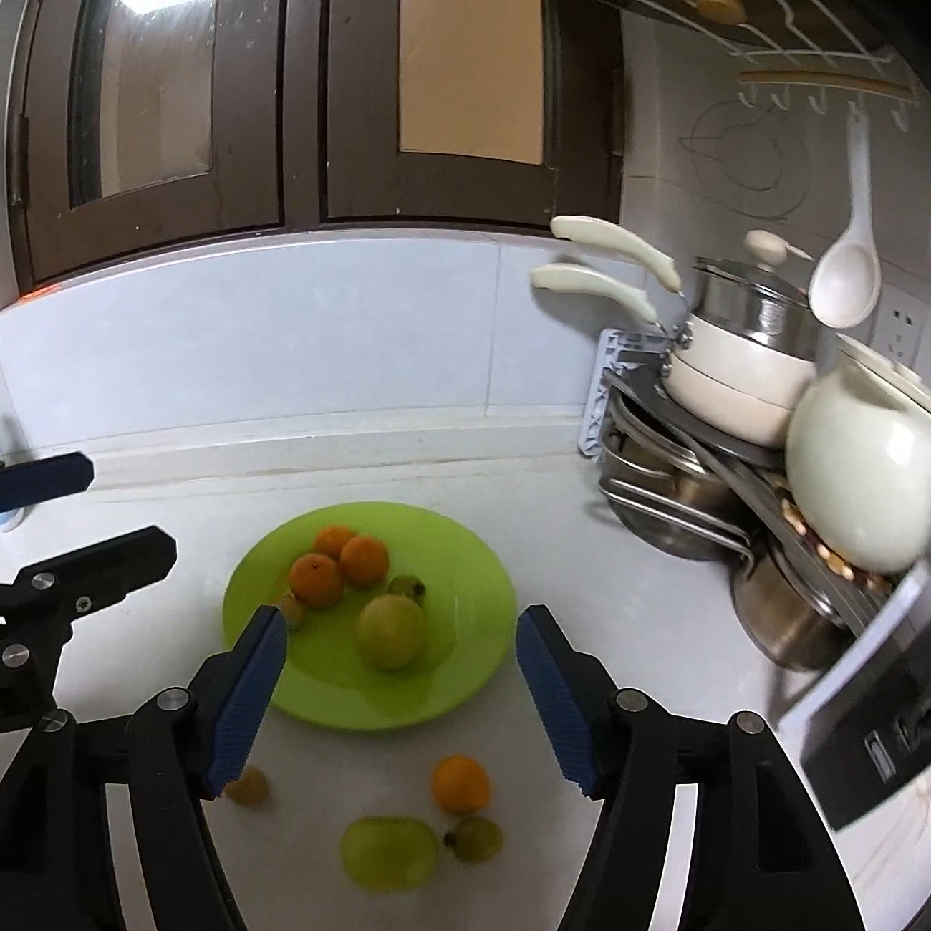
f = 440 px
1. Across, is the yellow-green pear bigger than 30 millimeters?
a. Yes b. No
a
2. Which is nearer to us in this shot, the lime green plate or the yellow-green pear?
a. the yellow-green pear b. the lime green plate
a
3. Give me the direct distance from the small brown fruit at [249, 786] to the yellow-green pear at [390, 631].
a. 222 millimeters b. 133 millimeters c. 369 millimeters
b
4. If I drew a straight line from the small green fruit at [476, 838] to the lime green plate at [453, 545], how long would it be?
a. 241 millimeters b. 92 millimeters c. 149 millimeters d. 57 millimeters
a
